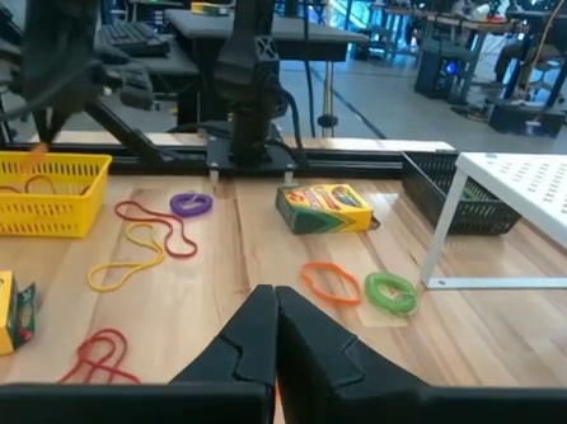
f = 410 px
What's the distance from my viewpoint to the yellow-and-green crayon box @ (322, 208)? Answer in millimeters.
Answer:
approximately 475 mm
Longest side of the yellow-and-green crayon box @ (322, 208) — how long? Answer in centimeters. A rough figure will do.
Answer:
approximately 11 cm
